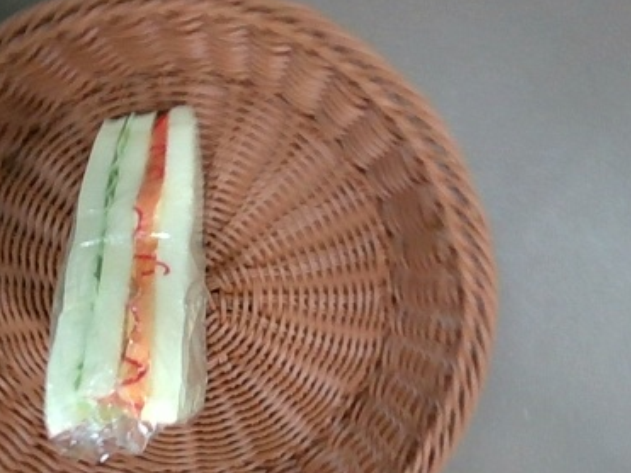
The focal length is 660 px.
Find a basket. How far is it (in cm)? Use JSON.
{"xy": [359, 261], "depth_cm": 32.3}
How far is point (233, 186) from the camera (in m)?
0.32
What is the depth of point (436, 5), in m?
0.31
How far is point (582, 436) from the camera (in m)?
0.35
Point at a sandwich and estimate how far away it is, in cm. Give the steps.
Pixel: (128, 279)
Edges: (125, 118), (125, 451)
Size in the image = 451 - 118 = 333 px
Real size ≈ 14.9 cm
Distance = focal length · real size / size in the image = 660 · 14.9 / 333 = 29.5 cm
